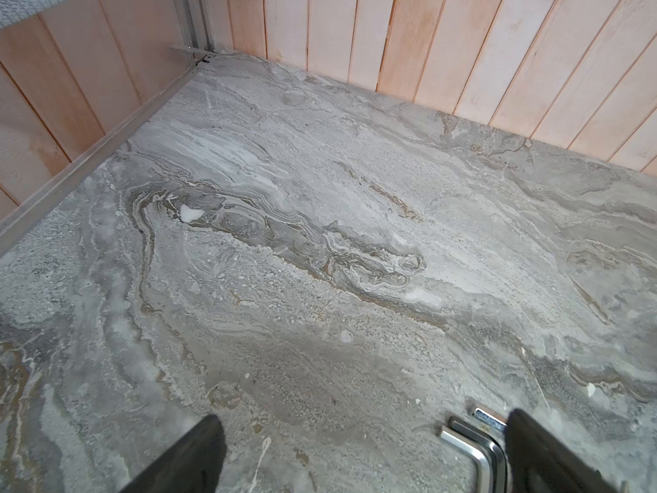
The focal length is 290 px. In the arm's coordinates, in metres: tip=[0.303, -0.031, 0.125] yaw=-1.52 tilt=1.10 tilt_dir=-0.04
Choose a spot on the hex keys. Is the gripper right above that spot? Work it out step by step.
Hex keys: pixel (479, 454)
Going straight down, the gripper lands at: (330, 460)
Error right in the image ≈ 0.104 m
Error up in the image ≈ 0.003 m
Image right, in the arm's axes = (cos(yaw), sin(yaw)) = (cos(-1.52), sin(-1.52)) = (0.051, -0.999)
Image up, in the arm's axes = (-sin(yaw), cos(yaw)) = (0.999, 0.051)
Move = error right × image right + error up × image up = 0.104 × (0.051, -0.999) + 0.003 × (0.999, 0.051) = (0.008, -0.104) m
Goal = tip + move = (0.303, -0.031) + (0.008, -0.104) = (0.311, -0.135) m
Distance to move = √(0.008² + (-0.104)²) = 0.104 m
Lined up (within 0.02 m)? 0.104 ≥ 0.02, so no
